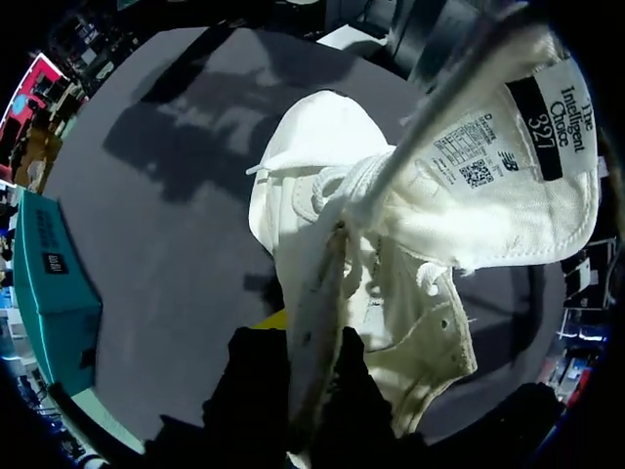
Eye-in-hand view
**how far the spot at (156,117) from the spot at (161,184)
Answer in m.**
Approximately 0.146 metres.

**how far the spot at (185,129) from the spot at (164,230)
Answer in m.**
Approximately 0.151 metres.

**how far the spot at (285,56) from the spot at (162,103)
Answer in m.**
Approximately 0.236 metres.

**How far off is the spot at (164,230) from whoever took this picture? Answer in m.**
Approximately 0.221 metres.

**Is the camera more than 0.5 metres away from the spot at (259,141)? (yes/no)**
No.

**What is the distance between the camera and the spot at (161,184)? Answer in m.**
Approximately 0.228 metres.

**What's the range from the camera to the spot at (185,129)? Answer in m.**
Approximately 0.240 metres.

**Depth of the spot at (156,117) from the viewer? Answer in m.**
Approximately 0.245 metres.

